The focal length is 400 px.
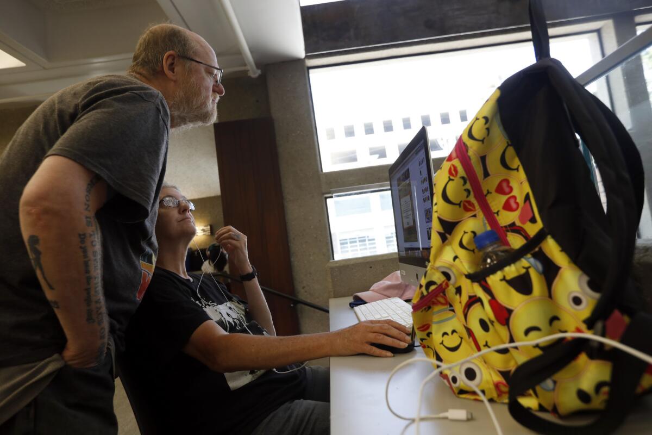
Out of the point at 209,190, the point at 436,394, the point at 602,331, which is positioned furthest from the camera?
the point at 209,190

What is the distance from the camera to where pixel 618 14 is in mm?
3326

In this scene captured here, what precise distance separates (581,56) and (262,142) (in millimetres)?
2839

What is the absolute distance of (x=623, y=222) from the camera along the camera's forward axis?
46 centimetres

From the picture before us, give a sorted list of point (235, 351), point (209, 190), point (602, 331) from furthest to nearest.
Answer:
point (209, 190) > point (235, 351) > point (602, 331)

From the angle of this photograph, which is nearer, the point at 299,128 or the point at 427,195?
the point at 427,195

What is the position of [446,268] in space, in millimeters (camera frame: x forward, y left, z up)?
(677, -203, -87)

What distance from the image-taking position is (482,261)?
642 millimetres

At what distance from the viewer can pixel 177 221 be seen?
4.99ft

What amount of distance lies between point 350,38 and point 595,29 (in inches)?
82.5

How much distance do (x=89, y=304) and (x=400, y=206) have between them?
1.22 meters

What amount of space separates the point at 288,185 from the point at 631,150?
272 cm

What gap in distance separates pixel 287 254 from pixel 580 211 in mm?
2643

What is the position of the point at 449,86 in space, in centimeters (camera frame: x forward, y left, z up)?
(348, -107, 114)

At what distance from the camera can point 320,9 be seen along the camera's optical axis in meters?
3.27

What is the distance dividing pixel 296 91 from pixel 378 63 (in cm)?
78

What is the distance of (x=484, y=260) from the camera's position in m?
0.63

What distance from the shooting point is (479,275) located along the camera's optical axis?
2.01ft

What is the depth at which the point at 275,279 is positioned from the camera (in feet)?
10.1

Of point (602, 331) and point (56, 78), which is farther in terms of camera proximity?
point (56, 78)

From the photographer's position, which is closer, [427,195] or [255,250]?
[427,195]

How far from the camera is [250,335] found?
1.08m

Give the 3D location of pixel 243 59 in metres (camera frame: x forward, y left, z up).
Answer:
(3.15, 0.65, 1.24)
